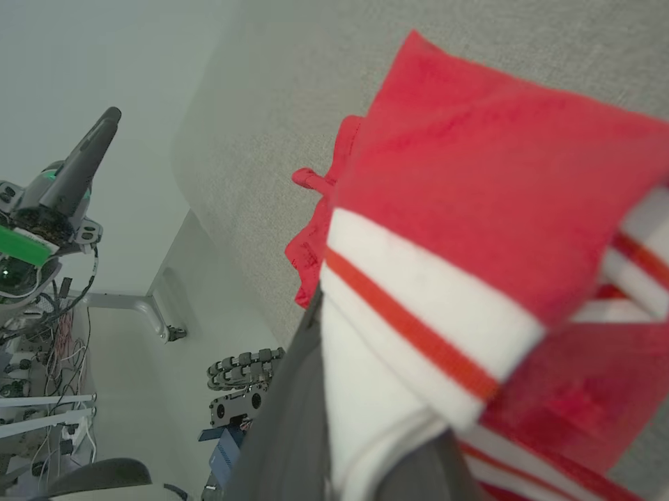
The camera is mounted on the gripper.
Of point [250, 42] and point [638, 69], the one with the larger depth is point [250, 42].
Going straight from point [637, 24] to point [56, 222] covers 42.8 cm.
The scene depth at point [237, 133] is 39.0 cm.
